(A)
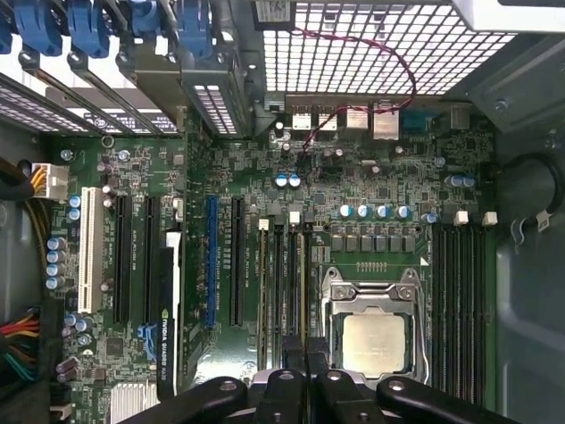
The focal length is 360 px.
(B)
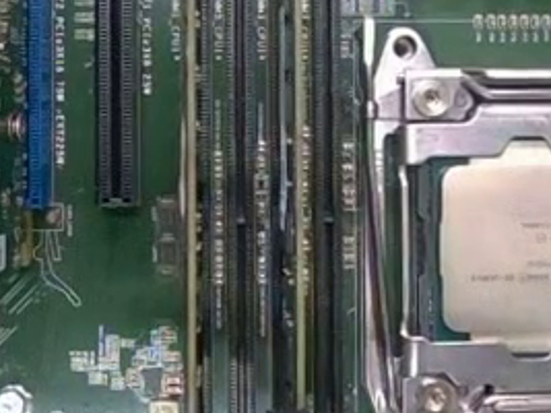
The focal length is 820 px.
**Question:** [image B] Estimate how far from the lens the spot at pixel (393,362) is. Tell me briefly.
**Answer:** Close to 0.196m.

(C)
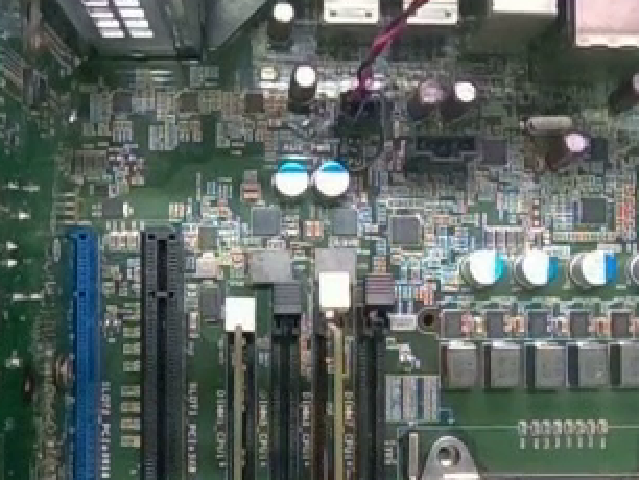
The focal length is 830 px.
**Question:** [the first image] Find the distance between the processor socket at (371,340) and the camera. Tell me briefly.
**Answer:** 0.244m or so.

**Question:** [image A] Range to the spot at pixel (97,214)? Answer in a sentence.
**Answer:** That's 0.243m.

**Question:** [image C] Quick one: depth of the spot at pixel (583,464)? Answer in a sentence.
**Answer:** It's 0.199m away.

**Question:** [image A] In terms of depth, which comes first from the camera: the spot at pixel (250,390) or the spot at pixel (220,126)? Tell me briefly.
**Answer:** Should be the spot at pixel (250,390).

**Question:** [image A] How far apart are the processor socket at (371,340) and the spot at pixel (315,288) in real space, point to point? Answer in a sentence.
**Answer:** The distance is about 0.052m.

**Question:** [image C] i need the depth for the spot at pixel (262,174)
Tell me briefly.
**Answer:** Estimated at 0.201m.

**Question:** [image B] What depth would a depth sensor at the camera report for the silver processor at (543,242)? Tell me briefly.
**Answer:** Estimated at 0.192m.

